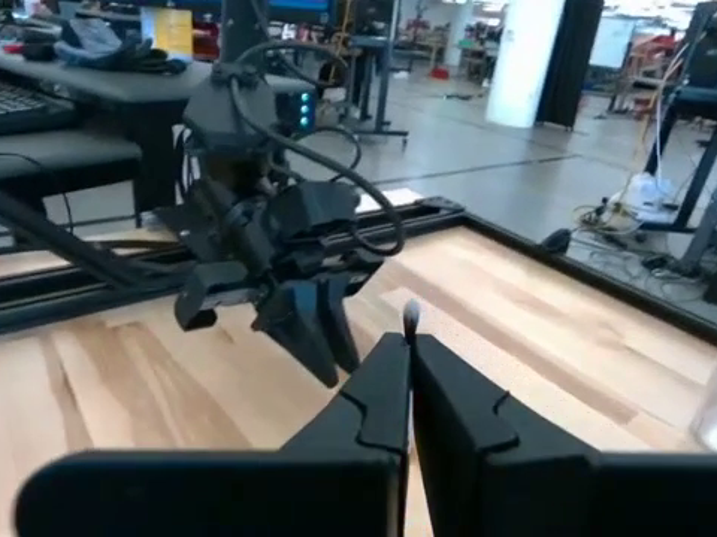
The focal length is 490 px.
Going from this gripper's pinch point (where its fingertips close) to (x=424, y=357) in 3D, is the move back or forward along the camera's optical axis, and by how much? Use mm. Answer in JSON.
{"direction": "back", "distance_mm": 19}

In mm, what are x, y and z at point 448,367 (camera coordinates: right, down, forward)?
(16, 17, 85)

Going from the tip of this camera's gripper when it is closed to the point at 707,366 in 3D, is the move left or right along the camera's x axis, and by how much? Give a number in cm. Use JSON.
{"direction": "right", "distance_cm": 34.9}

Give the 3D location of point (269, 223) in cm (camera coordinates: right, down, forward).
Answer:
(-6.5, -3.3, 35.4)

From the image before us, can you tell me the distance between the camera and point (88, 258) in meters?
0.439

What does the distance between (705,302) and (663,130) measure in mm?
1302

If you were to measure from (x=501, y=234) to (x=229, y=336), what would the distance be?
454 millimetres

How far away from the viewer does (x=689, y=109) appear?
3020 mm

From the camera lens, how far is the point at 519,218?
349.8 centimetres

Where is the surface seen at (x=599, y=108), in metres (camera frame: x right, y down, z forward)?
(3.411, -2.271, 6.814)

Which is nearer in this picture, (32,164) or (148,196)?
(32,164)

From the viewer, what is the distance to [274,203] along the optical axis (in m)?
0.351

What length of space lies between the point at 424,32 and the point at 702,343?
630.4cm

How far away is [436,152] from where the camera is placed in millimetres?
4965

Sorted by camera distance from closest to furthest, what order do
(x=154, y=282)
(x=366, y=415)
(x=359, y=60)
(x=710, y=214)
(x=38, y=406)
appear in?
(x=366, y=415) < (x=38, y=406) < (x=154, y=282) < (x=710, y=214) < (x=359, y=60)

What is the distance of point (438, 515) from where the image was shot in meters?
0.080

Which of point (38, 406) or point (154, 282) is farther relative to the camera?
point (154, 282)

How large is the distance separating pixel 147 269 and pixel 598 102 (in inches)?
300.19

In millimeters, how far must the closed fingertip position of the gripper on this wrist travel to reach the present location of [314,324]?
245

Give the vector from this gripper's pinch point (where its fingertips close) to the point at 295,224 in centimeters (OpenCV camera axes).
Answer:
(-5.6, -5.0, 22.8)

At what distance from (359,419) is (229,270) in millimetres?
273

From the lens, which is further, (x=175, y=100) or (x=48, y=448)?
(x=175, y=100)

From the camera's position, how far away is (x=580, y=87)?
6.507 m

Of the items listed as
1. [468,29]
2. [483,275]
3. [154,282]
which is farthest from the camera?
[468,29]

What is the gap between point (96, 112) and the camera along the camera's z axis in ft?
2.534

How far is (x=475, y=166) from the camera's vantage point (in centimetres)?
465.6

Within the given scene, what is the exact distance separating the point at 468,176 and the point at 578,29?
364.4 cm
